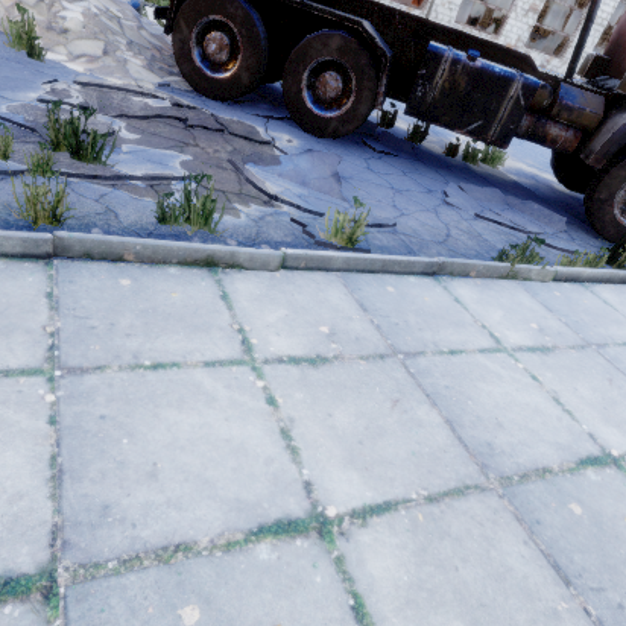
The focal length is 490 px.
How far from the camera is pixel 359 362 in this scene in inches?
118

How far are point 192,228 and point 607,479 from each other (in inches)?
125

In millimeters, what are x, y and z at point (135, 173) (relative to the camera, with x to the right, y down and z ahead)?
(-1504, -1166, 4159)

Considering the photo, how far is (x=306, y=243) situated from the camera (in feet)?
13.6

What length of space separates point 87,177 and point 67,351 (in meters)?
2.08

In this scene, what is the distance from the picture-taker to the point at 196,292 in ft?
10.2

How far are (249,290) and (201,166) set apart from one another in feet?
7.15

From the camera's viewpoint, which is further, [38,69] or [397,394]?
[38,69]

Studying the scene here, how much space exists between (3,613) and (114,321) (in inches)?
60.0

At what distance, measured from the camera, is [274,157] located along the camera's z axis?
18.0 feet

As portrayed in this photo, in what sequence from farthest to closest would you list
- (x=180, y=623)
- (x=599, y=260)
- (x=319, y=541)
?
(x=599, y=260) → (x=319, y=541) → (x=180, y=623)

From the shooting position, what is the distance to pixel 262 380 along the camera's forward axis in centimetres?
261

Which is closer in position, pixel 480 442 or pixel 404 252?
pixel 480 442

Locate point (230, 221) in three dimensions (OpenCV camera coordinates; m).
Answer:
(-0.70, -0.76, 4.09)

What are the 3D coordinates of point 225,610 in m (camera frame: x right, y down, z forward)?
(-0.30, 1.02, 1.61)

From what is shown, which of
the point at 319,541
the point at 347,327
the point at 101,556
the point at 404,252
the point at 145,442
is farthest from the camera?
the point at 404,252

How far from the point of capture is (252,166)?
17.4 ft

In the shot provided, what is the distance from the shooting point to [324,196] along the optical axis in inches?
205

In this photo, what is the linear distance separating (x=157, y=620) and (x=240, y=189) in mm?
3875

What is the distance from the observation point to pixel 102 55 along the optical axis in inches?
266

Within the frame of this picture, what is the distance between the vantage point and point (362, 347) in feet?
10.3

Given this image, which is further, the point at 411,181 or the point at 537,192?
the point at 537,192

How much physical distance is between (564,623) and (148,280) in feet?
9.11
